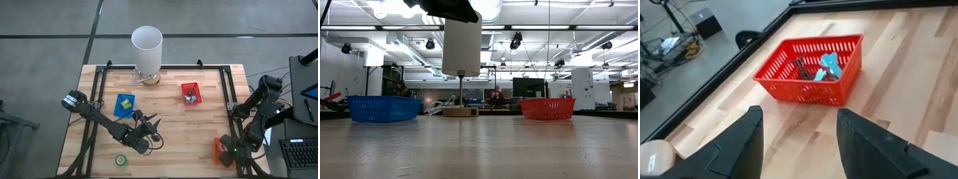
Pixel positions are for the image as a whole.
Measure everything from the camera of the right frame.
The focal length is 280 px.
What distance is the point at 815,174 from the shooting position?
33.2cm

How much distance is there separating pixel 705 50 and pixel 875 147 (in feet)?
9.62

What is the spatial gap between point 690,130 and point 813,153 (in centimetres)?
24.7

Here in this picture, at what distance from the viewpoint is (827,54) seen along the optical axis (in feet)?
1.52

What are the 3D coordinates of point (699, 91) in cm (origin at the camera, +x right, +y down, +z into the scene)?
(-20.3, 0.4, 54.6)

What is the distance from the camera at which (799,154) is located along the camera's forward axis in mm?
363

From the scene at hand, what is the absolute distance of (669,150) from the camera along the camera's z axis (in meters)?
0.41

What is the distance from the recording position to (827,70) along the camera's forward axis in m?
0.41

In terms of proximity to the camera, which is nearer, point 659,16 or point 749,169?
point 749,169

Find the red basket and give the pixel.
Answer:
(811, 71)

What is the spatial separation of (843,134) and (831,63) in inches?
12.75

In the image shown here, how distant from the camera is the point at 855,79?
432 millimetres

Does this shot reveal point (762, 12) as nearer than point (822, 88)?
No

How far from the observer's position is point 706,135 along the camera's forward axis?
45.8 centimetres

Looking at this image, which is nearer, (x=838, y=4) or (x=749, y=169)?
(x=749, y=169)

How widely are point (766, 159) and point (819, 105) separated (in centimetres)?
11.1

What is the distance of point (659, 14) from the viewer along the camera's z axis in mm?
3859

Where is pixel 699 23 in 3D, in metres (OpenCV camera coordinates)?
(-1.107, -0.731, 2.934)
